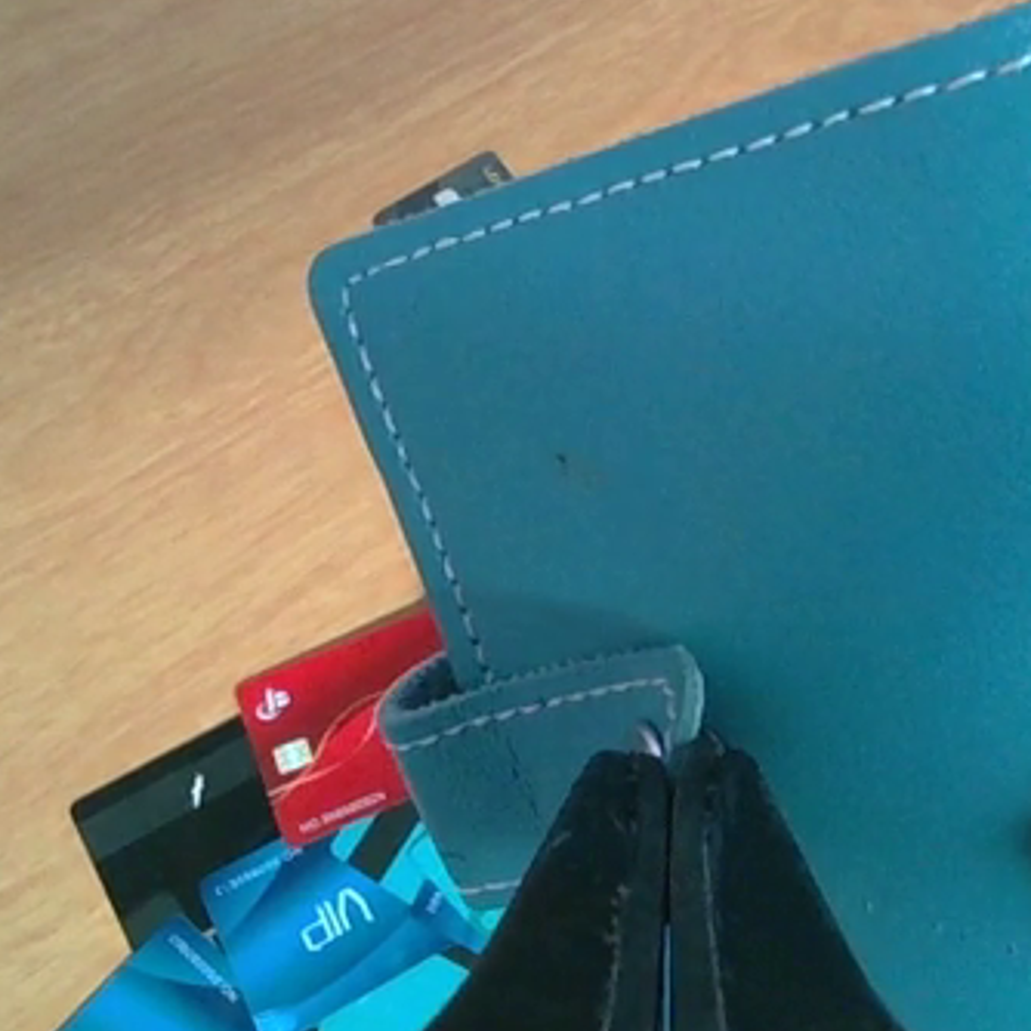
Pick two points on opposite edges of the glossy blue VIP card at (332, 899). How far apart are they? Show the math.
Physical size ≈ 4.6 cm
Edges: (309, 848), (373, 988)
Apparent size = sqrt((373 - 309)^2 + (988 - 848)^2) = 154 px
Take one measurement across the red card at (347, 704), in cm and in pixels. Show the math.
Physical size ≈ 5.5 cm
Edges: (322, 646), (391, 804)
Apparent size = sqrt((391 - 322)^2 + (804 - 646)^2) = 172 px
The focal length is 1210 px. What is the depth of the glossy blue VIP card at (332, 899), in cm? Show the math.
Distance = focal length * physical size / apparent size = 1210 * 4.6 / 154 = 36.1 cm
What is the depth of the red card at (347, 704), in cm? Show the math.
Distance = focal length * physical size / apparent size = 1210 * 5.5 / 172 = 38.7 cm
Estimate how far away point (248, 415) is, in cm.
41.3
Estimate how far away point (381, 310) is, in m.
0.091
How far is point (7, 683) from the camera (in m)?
0.370
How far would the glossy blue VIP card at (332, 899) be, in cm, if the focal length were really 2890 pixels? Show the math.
Distance = focal length * physical size / apparent size = 2890 * 4.6 / 154 = 86.3 cm
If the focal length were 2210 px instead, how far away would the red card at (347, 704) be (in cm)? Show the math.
Distance = focal length * physical size / apparent size = 2210 * 5.5 / 172 = 70.7 cm
